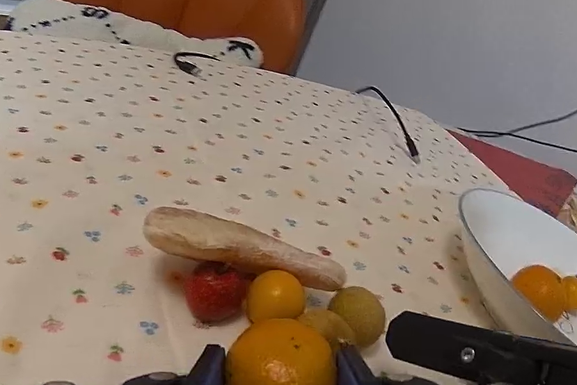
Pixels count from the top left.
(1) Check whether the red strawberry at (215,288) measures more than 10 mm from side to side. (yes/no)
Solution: yes
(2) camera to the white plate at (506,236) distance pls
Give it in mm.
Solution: 349 mm
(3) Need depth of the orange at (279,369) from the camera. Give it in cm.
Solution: 13.9 cm
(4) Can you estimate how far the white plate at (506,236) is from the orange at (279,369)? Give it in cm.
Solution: 27.9 cm
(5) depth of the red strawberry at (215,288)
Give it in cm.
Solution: 18.7 cm
